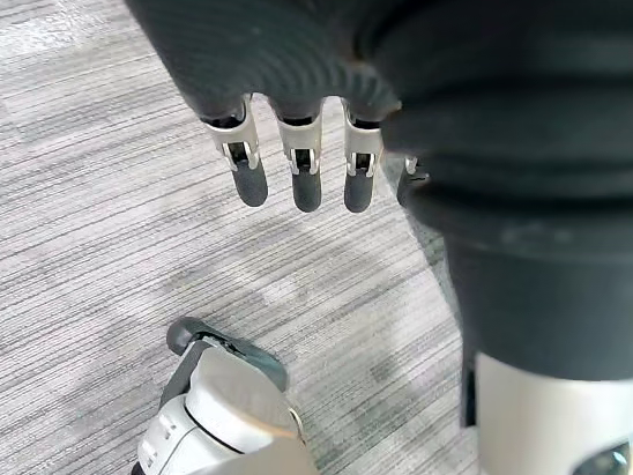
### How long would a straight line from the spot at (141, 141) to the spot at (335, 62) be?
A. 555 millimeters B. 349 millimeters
A

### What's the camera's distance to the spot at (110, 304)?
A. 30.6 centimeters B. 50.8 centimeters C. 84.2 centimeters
B

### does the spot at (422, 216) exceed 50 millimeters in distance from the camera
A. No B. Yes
B

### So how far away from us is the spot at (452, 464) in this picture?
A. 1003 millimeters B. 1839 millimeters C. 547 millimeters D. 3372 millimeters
C

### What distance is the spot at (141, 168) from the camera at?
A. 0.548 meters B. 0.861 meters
A

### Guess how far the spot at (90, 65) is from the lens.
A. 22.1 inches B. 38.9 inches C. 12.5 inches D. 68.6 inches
A

